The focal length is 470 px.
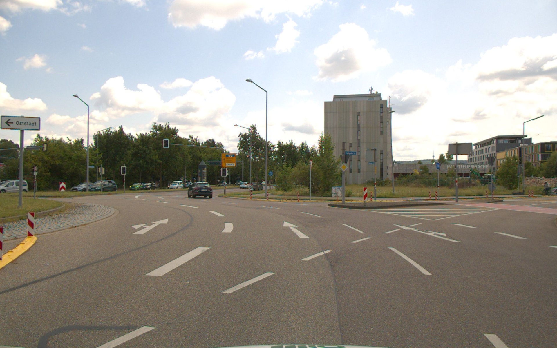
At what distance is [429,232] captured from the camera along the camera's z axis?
13.7m

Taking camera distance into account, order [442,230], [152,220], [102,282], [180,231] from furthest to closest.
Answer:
1. [152,220]
2. [442,230]
3. [180,231]
4. [102,282]

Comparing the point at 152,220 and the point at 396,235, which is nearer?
the point at 396,235

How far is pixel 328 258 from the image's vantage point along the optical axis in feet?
28.1

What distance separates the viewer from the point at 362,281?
6.78m

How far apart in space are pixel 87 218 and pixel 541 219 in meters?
17.9

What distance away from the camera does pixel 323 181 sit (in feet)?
162

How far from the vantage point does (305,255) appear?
8.97 m

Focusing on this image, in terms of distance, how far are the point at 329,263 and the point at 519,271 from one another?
10.3 feet

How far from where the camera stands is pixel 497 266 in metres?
8.22

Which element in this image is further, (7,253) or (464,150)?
(464,150)

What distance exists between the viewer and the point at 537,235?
536 inches

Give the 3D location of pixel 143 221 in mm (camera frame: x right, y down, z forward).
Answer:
(-4462, 1532, 15007)

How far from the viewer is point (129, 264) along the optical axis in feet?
25.0

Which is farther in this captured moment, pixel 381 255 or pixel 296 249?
pixel 296 249

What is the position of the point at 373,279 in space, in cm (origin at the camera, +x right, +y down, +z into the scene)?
(135, 154, 699)

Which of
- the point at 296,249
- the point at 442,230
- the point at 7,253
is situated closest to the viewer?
the point at 7,253

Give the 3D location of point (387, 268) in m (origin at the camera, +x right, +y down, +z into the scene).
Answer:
(1.74, 1.56, 7.85)

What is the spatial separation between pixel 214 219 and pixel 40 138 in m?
64.0

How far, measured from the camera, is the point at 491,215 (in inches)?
848

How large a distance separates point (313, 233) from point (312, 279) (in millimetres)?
5836

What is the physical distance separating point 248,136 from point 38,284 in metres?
73.0

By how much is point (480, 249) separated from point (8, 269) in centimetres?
906
